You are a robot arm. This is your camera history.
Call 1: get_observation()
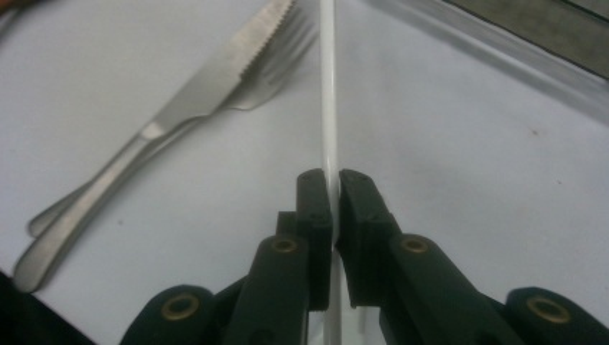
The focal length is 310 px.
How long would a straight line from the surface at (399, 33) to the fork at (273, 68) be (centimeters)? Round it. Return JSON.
{"value_cm": 8}
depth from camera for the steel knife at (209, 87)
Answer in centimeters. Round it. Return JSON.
{"value_cm": 17}
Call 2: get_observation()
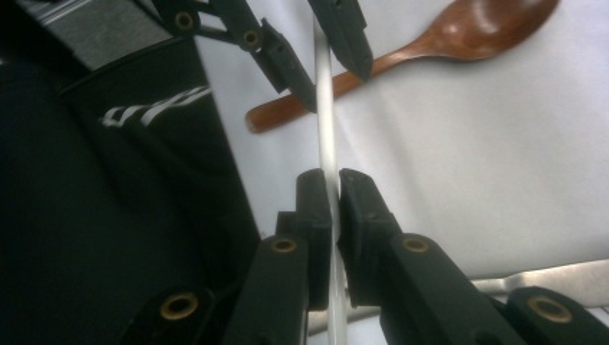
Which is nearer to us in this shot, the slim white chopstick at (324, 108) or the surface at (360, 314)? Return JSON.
{"value": "slim white chopstick at (324, 108)"}
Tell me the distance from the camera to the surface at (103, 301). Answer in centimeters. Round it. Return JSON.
{"value_cm": 20}
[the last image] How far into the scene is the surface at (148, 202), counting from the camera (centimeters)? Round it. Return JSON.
{"value_cm": 22}
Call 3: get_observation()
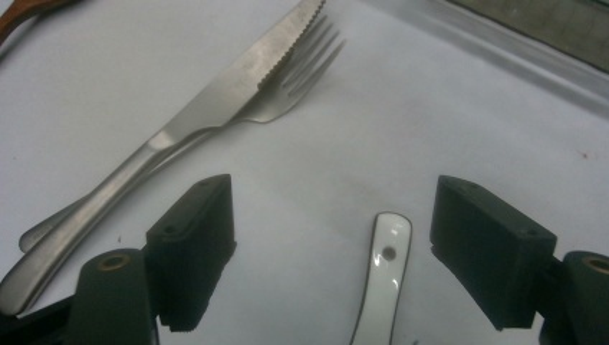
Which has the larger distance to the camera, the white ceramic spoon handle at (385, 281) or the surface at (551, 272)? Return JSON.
{"value": "white ceramic spoon handle at (385, 281)"}
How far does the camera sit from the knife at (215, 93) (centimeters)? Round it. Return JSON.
{"value_cm": 16}
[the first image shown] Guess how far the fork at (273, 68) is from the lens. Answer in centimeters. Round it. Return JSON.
{"value_cm": 18}
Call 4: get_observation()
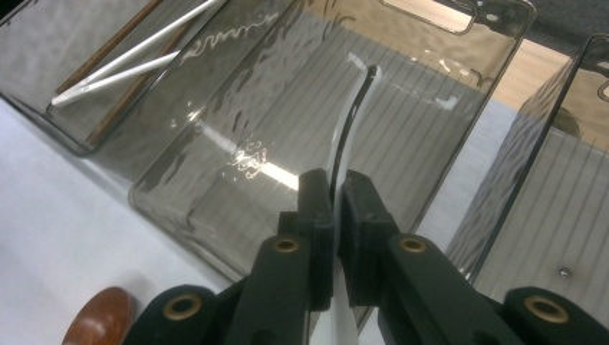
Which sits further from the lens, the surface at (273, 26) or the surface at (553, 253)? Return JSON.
{"value": "surface at (273, 26)"}
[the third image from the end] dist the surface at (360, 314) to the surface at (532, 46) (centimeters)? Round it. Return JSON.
{"value_cm": 18}
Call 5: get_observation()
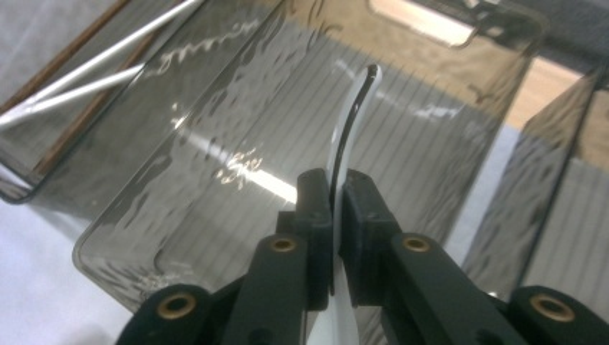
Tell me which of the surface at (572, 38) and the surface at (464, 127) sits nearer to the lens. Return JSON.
{"value": "surface at (572, 38)"}
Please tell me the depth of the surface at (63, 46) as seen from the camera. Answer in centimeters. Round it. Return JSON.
{"value_cm": 28}
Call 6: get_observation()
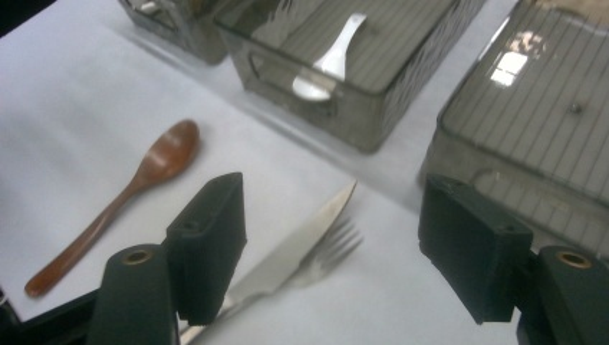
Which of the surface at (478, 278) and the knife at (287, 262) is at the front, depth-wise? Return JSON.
{"value": "surface at (478, 278)"}
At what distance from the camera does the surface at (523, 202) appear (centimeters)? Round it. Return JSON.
{"value_cm": 18}
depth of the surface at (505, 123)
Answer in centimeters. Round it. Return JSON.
{"value_cm": 26}
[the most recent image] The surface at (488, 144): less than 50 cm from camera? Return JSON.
{"value": true}
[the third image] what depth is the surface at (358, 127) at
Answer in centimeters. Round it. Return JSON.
{"value_cm": 16}
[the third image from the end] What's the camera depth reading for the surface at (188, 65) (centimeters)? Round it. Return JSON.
{"value_cm": 23}
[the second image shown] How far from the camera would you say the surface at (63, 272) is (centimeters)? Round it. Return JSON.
{"value_cm": 19}
